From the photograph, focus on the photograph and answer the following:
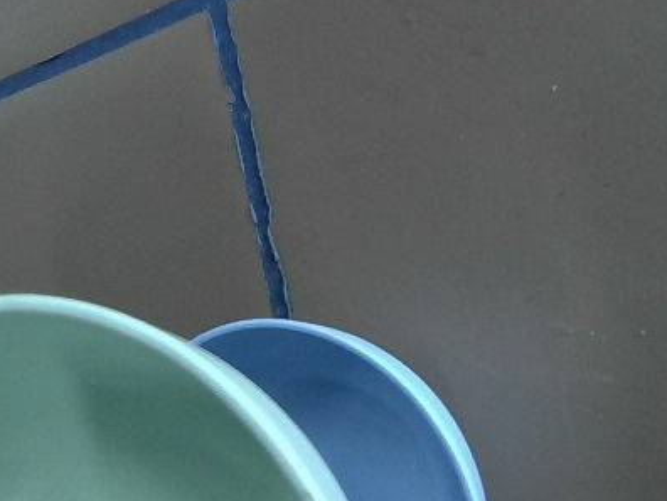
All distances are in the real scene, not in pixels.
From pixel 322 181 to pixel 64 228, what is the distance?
0.138 m

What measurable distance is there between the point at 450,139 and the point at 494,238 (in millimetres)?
40

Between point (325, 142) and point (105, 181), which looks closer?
point (325, 142)

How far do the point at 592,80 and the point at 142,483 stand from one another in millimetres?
191

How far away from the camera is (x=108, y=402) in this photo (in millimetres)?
195

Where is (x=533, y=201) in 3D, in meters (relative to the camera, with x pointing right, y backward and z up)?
(0.070, -0.277, 0.017)

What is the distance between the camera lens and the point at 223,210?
33.1 centimetres

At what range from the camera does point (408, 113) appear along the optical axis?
11.56 inches

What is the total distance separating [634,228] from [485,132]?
60 mm

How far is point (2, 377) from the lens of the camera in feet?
0.620

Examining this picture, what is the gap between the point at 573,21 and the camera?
0.267 m

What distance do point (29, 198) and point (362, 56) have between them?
186 mm

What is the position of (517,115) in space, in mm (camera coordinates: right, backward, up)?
(65, -277, 48)

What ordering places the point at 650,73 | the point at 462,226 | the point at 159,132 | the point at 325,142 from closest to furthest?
the point at 650,73
the point at 462,226
the point at 325,142
the point at 159,132

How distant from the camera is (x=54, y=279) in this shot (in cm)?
37.3

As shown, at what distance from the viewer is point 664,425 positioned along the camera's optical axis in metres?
0.263

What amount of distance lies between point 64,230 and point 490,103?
21.0 centimetres

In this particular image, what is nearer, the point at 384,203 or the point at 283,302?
the point at 384,203

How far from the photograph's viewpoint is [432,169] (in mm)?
291

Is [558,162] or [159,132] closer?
[558,162]

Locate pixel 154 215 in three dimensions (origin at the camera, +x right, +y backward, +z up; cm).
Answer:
(-8.0, -34.6, 1.6)

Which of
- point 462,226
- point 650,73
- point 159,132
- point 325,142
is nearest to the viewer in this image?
point 650,73

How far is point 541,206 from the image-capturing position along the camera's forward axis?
0.903 feet
